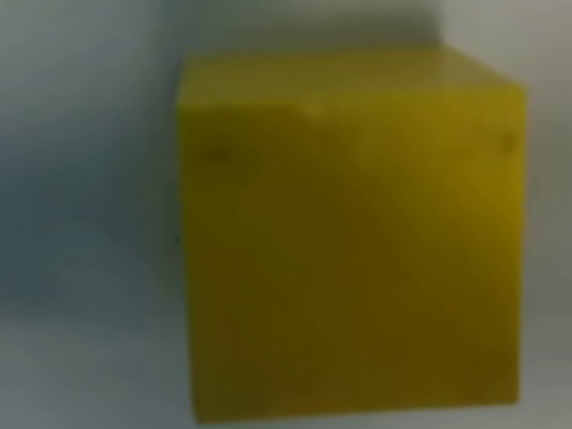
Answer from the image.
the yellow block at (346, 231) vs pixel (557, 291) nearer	The yellow block at (346, 231).
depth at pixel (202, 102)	0.109 meters.
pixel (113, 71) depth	0.142 meters.
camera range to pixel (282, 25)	0.143 meters.
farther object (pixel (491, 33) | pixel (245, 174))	Pixel (491, 33).
